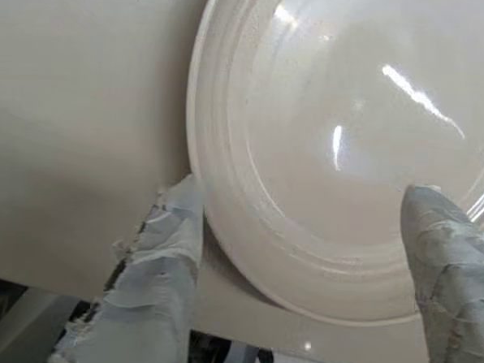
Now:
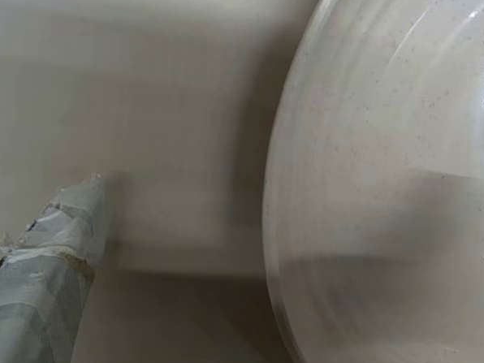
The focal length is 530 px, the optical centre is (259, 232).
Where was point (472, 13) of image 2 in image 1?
out of view
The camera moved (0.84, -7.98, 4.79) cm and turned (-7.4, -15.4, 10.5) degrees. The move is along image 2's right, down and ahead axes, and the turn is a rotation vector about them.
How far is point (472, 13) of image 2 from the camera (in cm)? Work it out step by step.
In image 1: out of view, so can't triangulate
Depth by eye: about 13.5 cm
